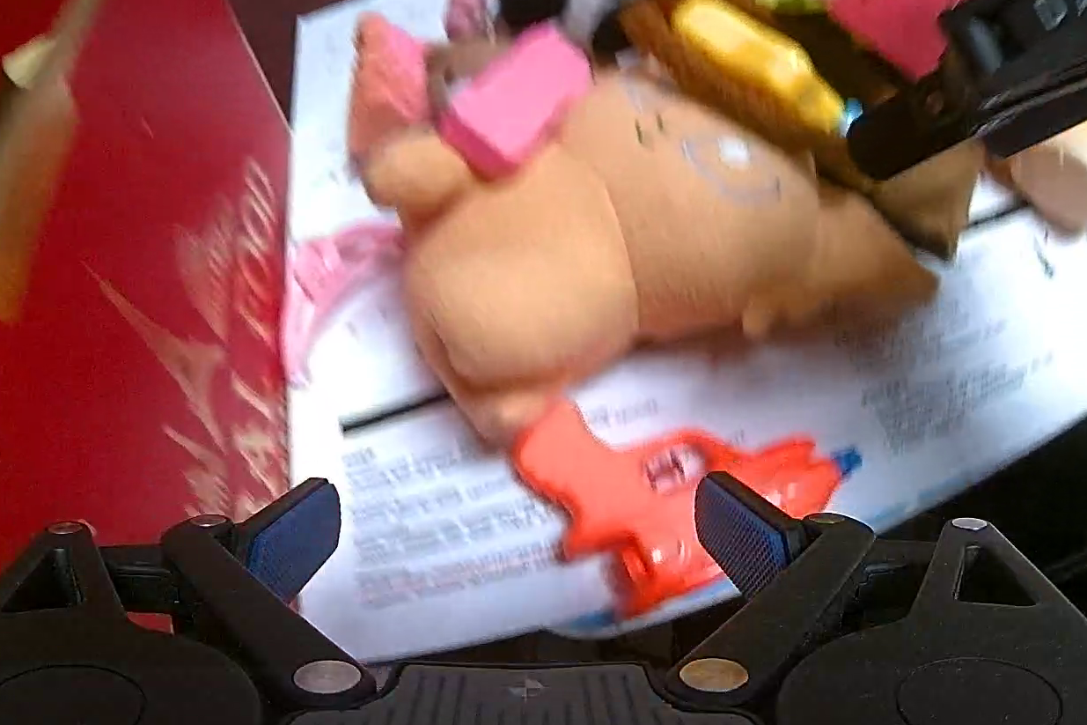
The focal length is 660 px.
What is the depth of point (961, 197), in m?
0.275
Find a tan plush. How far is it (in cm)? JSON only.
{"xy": [618, 250], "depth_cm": 22.9}
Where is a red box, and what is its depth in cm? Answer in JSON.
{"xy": [80, 224], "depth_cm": 17.2}
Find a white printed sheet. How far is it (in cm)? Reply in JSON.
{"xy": [801, 380], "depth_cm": 26.8}
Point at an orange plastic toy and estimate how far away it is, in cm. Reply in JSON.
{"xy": [656, 487], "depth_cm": 24.8}
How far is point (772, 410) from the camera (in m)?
0.265
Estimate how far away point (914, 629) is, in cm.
6.1
